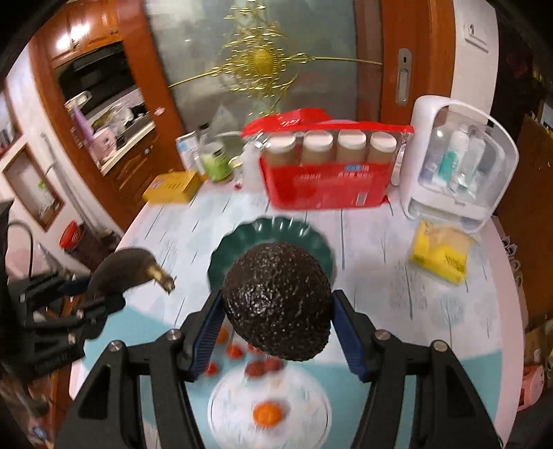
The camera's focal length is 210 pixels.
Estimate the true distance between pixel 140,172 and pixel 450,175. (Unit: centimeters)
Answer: The distance is about 170.4 cm.
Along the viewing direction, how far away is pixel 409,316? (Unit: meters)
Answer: I'd say 0.310 m.
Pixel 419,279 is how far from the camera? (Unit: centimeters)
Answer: Depth: 34.7 cm.
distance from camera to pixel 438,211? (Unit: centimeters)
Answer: 37.2 cm or so.
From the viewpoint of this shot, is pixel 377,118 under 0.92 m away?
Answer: yes
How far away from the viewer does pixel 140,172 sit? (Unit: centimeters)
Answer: It's roughly 126.2 cm from the lens.
